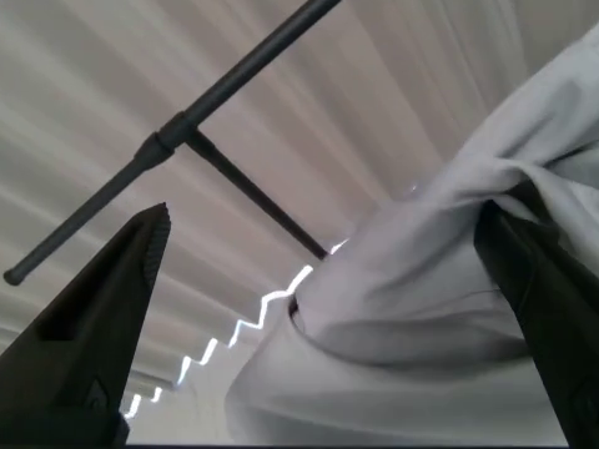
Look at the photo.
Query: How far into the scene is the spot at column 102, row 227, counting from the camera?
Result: 1.27 metres
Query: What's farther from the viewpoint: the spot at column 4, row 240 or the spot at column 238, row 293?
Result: the spot at column 238, row 293
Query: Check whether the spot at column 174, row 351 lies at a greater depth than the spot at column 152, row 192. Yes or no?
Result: yes
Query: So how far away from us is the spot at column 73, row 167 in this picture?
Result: 1.16 metres
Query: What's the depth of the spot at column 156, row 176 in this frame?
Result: 1.24 metres
